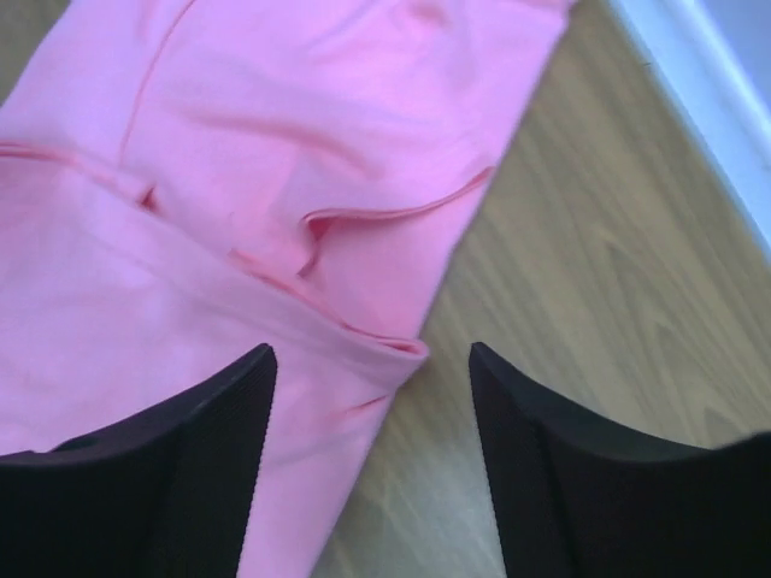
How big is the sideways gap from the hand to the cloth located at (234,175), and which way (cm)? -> For the cloth located at (234,175): 7.1 cm left.
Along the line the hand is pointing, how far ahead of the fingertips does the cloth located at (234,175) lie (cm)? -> That'd be 11.6 cm.
